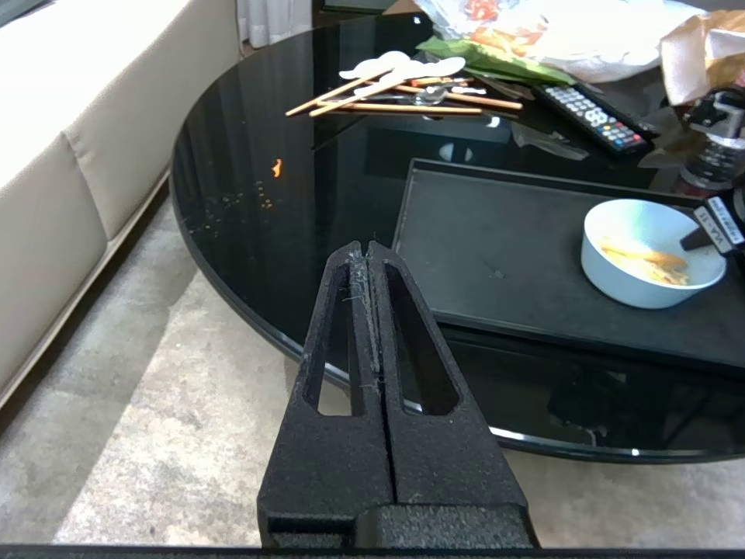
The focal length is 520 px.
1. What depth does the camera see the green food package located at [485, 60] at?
About 83.5 cm.
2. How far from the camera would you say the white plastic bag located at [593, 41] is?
About 78.2 cm.
